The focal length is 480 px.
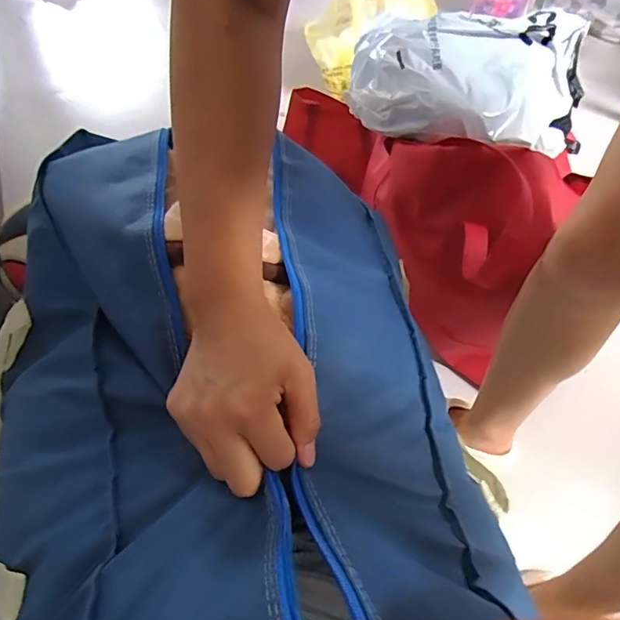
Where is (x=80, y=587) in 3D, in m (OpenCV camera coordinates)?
(-0.126, 0.152, 0.254)

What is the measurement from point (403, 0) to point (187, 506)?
146.0 cm

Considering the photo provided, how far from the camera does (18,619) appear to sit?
27.3 centimetres

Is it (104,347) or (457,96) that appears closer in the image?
(104,347)

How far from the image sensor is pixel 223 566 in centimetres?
24.0

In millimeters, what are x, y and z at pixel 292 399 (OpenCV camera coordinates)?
(-10, 53, 285)

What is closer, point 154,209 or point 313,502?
point 313,502

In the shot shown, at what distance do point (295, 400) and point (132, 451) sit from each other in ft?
0.382

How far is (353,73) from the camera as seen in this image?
2.361ft

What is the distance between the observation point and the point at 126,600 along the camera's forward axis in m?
0.241

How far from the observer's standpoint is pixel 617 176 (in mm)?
429

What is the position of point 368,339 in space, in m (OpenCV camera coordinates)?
(0.044, 0.023, 0.371)

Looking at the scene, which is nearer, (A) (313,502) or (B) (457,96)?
(A) (313,502)

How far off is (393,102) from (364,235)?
0.253 metres

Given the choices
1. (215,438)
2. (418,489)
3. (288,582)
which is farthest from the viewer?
(418,489)

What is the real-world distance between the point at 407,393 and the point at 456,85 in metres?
0.462

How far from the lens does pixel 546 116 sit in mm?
692

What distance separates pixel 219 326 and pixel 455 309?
0.590 m

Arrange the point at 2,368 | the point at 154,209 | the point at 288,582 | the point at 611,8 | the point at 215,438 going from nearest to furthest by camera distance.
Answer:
the point at 288,582
the point at 215,438
the point at 154,209
the point at 2,368
the point at 611,8

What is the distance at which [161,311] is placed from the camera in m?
0.331

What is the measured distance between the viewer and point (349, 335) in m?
0.358

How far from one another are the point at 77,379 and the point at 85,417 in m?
0.030

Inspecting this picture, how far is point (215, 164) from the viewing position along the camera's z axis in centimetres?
28.4
